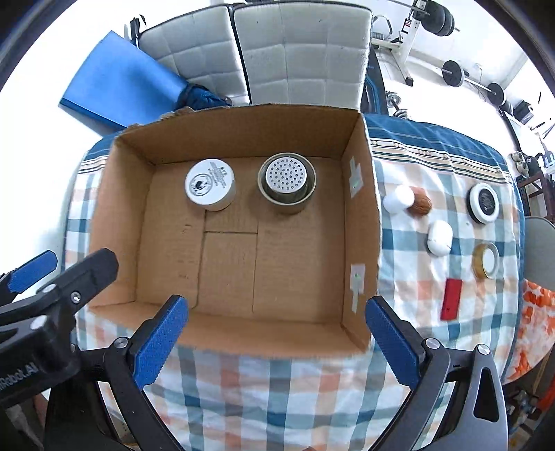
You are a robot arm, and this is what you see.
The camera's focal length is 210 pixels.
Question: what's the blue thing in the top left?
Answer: It looks like a partly rolled blue mat.

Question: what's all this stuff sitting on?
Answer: a plaid patterned cloth

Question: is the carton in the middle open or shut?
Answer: It's open at the top, so you can see inside.

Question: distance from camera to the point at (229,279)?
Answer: 28.8cm

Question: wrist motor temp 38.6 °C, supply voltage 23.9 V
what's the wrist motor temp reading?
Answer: 38.6 °C

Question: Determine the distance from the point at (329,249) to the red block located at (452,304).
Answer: 23.4cm

